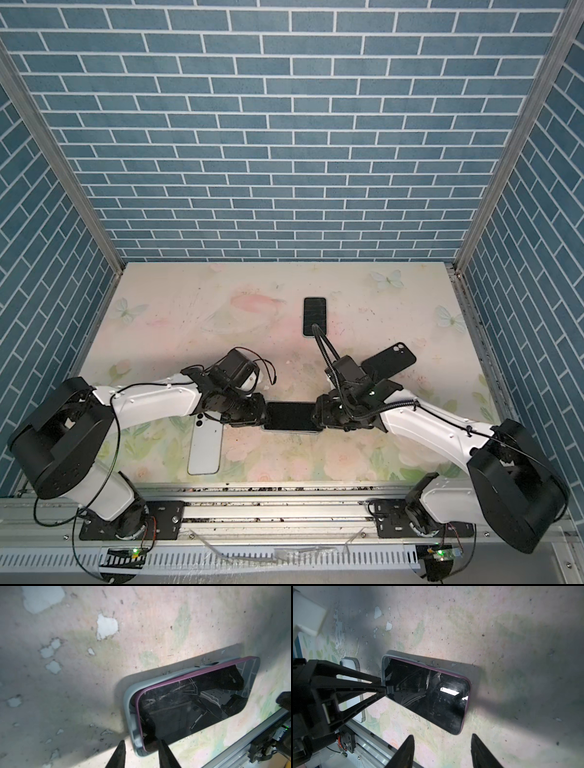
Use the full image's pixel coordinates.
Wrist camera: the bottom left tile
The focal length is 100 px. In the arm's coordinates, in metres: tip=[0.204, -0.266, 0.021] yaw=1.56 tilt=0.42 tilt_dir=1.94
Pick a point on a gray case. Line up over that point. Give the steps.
Gray case: pixel (131, 710)
Spot straight below the gripper: (140, 744)
Error right in the image ~ -0.007 m
Error up in the image ~ 0.035 m
Image right, in the arm's axes = (cos(yaw), sin(yaw)) = (cos(1.56), sin(1.56)) = (0.011, 1.000)
Image up, in the arm's axes = (-sin(yaw), cos(yaw)) = (-1.000, 0.011)
Move = error right * image right + error up * image up = -0.007 * (0.011, 1.000) + 0.035 * (-1.000, 0.011) = (-0.035, -0.007) m
Goal = tip + move = (0.204, -0.266) + (-0.035, -0.007) = (0.169, -0.273) m
Length of the move = sqrt((-0.035)**2 + (-0.007)**2) = 0.036 m
Lined up already (within 0.02 m)? 0.036 >= 0.02, so no
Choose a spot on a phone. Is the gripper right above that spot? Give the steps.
Phone: pixel (188, 704)
Spot straight below the gripper: (140, 744)
Error right in the image ~ 0.050 m
Error up in the image ~ 0.031 m
Image right, in the arm's axes = (cos(yaw), sin(yaw)) = (cos(1.56), sin(1.56)) = (0.011, 1.000)
Image up, in the arm's axes = (-sin(yaw), cos(yaw)) = (-1.000, 0.011)
Move = error right * image right + error up * image up = 0.050 * (0.011, 1.000) + 0.031 * (-1.000, 0.011) = (-0.030, 0.050) m
Goal = tip + move = (0.204, -0.266) + (-0.030, 0.050) = (0.174, -0.216) m
Length of the move = sqrt((-0.030)**2 + 0.050**2) = 0.058 m
Lined up (within 0.02 m)? 0.058 >= 0.02, so no
